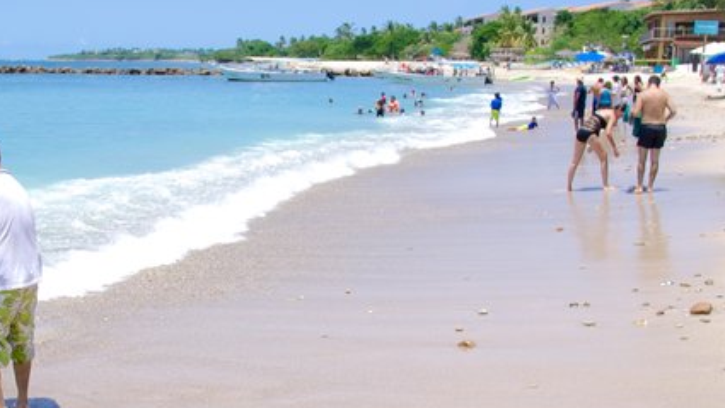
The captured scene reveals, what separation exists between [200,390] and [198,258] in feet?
13.0

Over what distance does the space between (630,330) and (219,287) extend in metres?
3.65

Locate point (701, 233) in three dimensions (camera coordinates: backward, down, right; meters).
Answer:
(-9.11, 0.29, 3.63)

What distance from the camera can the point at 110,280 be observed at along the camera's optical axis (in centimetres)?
821

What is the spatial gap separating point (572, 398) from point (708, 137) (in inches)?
695

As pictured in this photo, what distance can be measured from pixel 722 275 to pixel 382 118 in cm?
2756

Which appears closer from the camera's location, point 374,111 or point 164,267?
point 164,267

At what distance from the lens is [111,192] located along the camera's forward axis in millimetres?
14202

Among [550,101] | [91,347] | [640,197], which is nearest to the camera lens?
[91,347]

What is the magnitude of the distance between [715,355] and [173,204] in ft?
30.2

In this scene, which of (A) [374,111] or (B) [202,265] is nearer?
(B) [202,265]

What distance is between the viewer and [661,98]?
1172 cm

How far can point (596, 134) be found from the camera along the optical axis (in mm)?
12116

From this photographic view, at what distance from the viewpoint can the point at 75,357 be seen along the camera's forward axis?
5.94 metres

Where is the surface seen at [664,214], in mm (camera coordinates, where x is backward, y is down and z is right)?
(-10370, 104, 3681)

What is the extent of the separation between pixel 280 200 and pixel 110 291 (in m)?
5.37

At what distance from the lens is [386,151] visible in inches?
824

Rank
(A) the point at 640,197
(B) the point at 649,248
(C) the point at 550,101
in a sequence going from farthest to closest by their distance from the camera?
1. (C) the point at 550,101
2. (A) the point at 640,197
3. (B) the point at 649,248

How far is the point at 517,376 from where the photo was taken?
16.9 feet

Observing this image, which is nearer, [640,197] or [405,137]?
[640,197]

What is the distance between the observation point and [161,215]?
11.9 meters

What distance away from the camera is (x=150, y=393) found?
517cm

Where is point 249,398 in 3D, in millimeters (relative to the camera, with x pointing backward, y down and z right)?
(-5013, 1100, -644)
